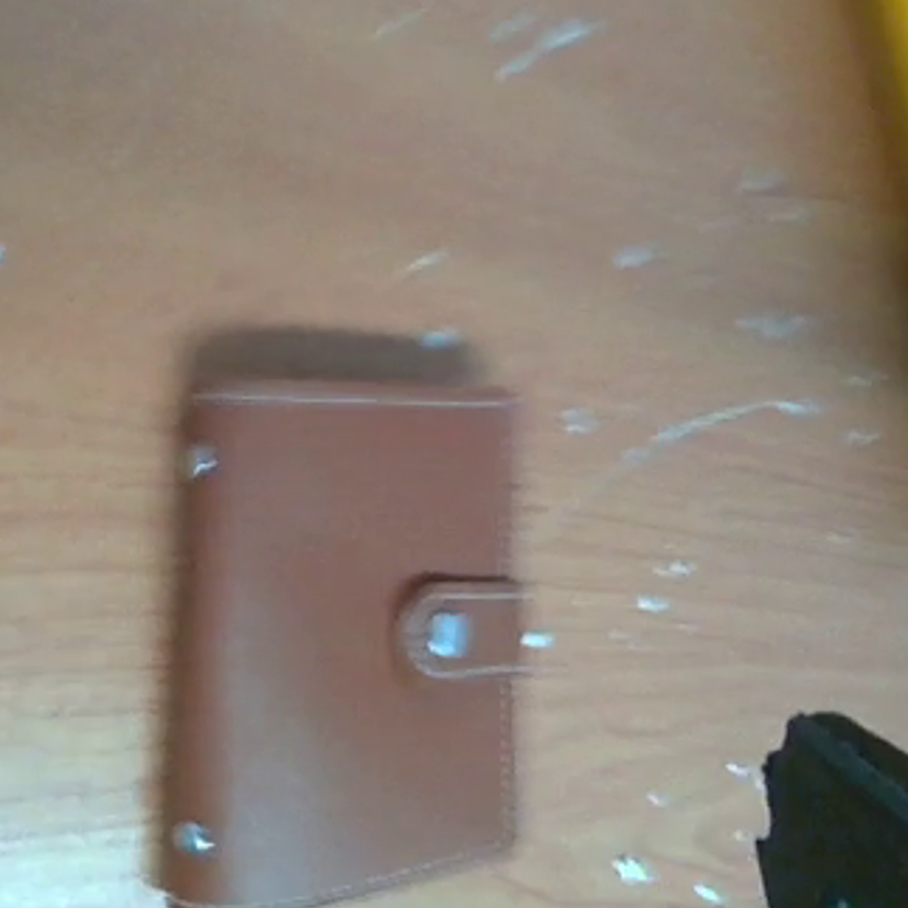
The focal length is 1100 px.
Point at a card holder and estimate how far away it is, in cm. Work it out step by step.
Location: (347, 631)
Opposite edges: (335, 897), (355, 380)
Size in the image = sqrt((355 - 335)**2 + (897 - 380)**2) = 517 px
Real size ~ 10.7 cm
Depth = focal length * real size / size in the image = 1100 * 10.7 / 517 = 22.8 cm
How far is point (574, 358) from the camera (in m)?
0.286
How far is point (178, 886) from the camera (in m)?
0.217
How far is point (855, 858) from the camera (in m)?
0.079
